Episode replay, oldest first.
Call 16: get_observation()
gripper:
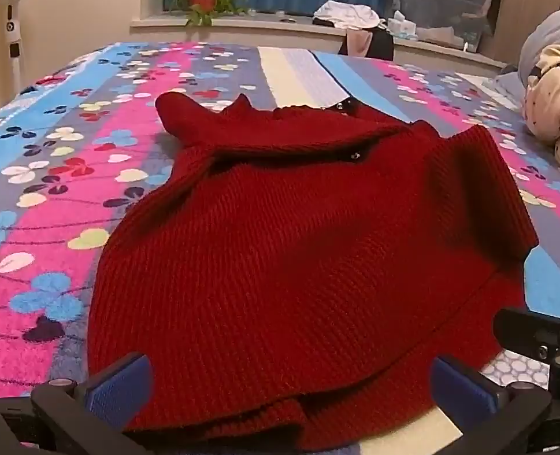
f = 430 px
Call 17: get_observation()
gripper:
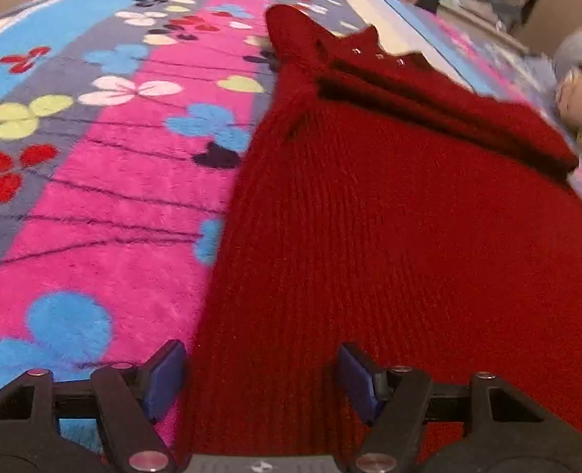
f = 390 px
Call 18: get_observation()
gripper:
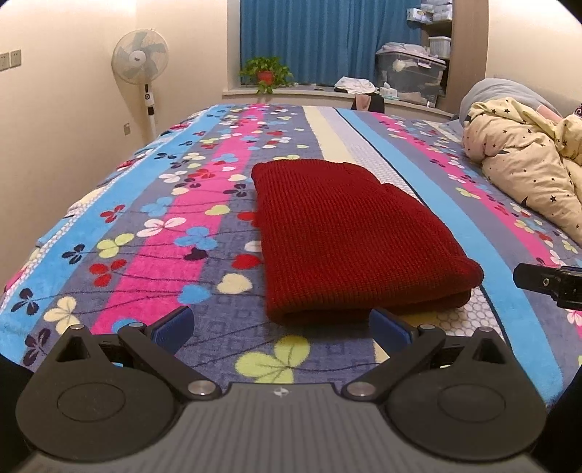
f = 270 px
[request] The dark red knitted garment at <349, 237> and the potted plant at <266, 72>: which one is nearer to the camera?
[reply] the dark red knitted garment
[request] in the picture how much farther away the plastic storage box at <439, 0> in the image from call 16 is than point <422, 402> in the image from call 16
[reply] 168.9 centimeters
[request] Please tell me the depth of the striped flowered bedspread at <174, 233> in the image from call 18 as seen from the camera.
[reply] 41.9 centimeters
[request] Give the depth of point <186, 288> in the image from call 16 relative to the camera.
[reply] 32.7 centimeters
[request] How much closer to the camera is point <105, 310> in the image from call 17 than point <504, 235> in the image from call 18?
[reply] 29.7 centimeters
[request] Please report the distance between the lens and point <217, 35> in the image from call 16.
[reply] 194.1 centimeters
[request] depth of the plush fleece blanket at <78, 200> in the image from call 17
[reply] 19.2 centimeters
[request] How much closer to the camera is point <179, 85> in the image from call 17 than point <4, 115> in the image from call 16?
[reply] 39.5 centimeters
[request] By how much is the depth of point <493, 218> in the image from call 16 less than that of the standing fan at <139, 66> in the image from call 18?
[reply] 99.8 centimeters
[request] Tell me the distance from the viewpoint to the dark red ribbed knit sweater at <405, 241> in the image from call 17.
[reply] 24.0 centimeters
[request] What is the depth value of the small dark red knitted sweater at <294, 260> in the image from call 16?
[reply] 34.9 centimeters
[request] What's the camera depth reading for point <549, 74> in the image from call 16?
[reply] 78.3 centimeters
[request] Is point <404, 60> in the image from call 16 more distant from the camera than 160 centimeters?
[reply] yep
